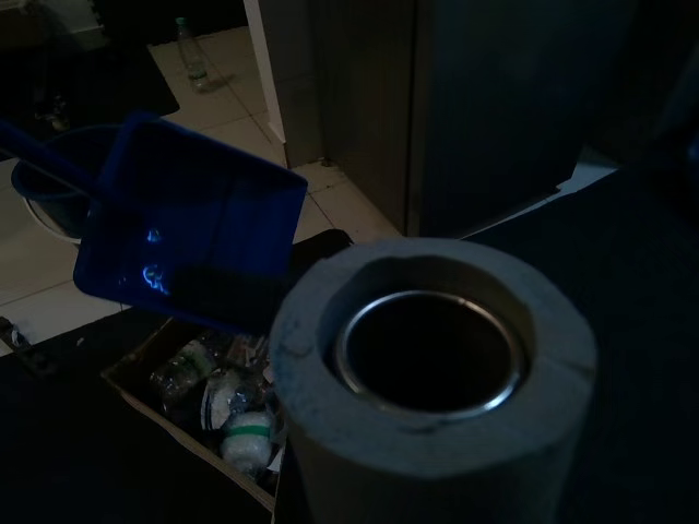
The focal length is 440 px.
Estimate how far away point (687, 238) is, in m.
0.99
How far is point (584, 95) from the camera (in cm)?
96.8
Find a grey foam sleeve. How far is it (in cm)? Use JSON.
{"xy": [375, 464], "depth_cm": 6.5}
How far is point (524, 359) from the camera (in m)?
0.08
